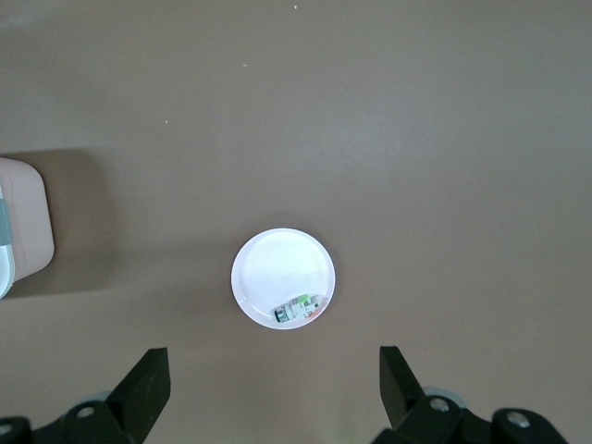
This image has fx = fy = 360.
Question: Compute the depth of point (191, 108) in camera coordinates. (Unit: m) Tell me briefly.
Answer: 0.617 m from the camera.

Question: If I drew a straight line from point (355, 290) to point (47, 275), how long would it be? (Unit: m) Tell me briefly.
Answer: Looks like 0.565 m.

Question: How far from point (575, 392) is point (48, 395)? (Unit: m) Tell me briefly.
Answer: Somewhere around 1.009 m.

Question: Depth of point (575, 392) from the viewer? (Unit: m) Answer in a sentence.
Answer: It's roughly 0.682 m from the lens.

Question: What's the distance from my viewpoint to point (367, 368)? (Unit: m) Tell me briefly.
Answer: Approximately 0.674 m.

Question: How distant is point (367, 368) from point (464, 178)? (Unit: m) Answer in a sentence.
Answer: The distance is about 0.393 m.

